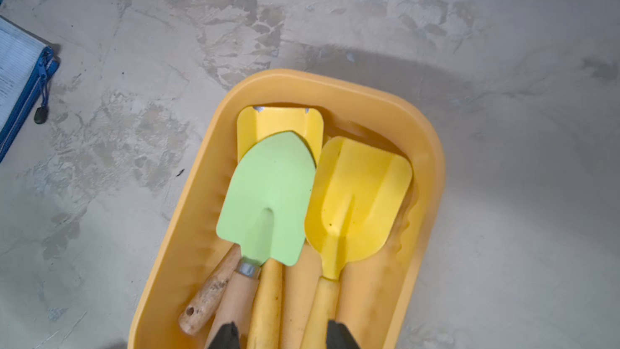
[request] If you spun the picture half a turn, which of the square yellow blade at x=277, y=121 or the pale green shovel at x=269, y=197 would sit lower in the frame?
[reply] The square yellow blade.
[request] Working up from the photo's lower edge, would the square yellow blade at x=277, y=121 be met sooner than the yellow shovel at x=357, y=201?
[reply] No.
